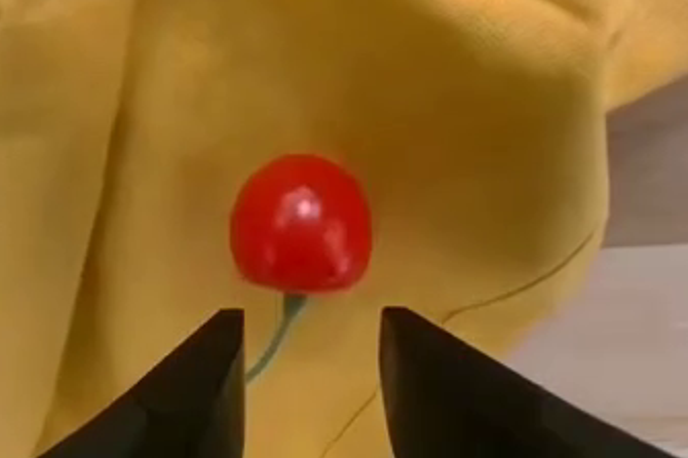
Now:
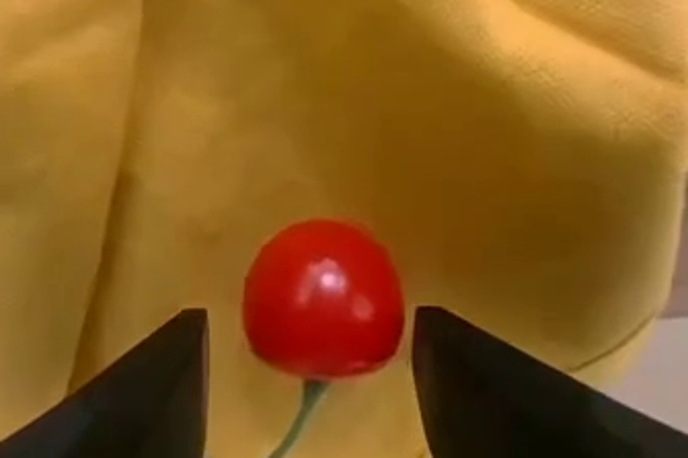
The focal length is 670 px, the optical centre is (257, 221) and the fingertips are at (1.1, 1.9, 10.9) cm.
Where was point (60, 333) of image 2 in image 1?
[69, 251]
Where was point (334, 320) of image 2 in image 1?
[310, 242]
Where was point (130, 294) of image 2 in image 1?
[129, 215]
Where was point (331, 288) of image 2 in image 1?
[307, 215]
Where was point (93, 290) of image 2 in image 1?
[97, 212]
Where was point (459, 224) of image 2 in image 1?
[419, 155]
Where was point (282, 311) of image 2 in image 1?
[264, 234]
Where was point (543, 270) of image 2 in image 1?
[492, 196]
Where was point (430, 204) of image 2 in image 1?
[394, 136]
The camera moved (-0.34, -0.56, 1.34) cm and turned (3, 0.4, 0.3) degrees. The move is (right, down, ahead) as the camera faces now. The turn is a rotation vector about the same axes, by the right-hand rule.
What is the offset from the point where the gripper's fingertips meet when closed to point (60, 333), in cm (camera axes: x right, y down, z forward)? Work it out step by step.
Same point in image 1: (69, 251)
Lens distortion: small
With the camera's turn undone = (69, 251) rotated by (-3, -0.4, -0.3) degrees = (63, 287)
Shift in y = 287 - 333 = -46 px
Pixels from centre = 287 - 221 = 66 px
Depth = (focal length * move down - pixels from centre * move ahead) / shift = (670 * (-0.56) - 66 * 1.34) / (-46) = (-375.2 - 88.44) / (-46) = -463.64 / (-46) = 10.1 cm
Right of the camera = (x - centre x) * depth / focal length = (60 - 257) * 10.1 / 670 = -3.0 cm
Down from the camera = (y - centre y) * depth / focal length = (333 - 221) * 10.1 / 670 = 1.7 cm
Offset = (right, down, depth) - fingertips = (-3.0, 1.7, 10.1) - (1.1, 1.9, 10.9) = (-4.1, -0.2, -0.8) cm
Between the fingers? maybe
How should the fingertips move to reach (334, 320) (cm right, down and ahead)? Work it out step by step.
Same point in image 1: (310, 242)
Lens distortion: small
With the camera's turn undone = (310, 242) rotated by (-3, -0.4, -0.3) degrees = (306, 277)
Shift in y = 277 - 320 = -43 px
Pixels from centre = 277 - 221 = 56 px
Depth = (focal length * move down - pixels from centre * move ahead) / shift = (670 * (-0.56) - 56 * 1.34) / (-43) = (-375.2 - 75.04) / (-43) = -450.24 / (-43) = 10.5 cm
Right of the camera = (x - centre x) * depth / focal length = (334 - 257) * 10.5 / 670 = 1.2 cm
Down from the camera = (y - centre y) * depth / focal length = (320 - 221) * 10.5 / 670 = 1.6 cm
Offset = (right, down, depth) - fingertips = (1.2, 1.6, 10.5) - (1.1, 1.9, 10.9) = (0.1, -0.3, -0.4) cm
Between the fingers? yes
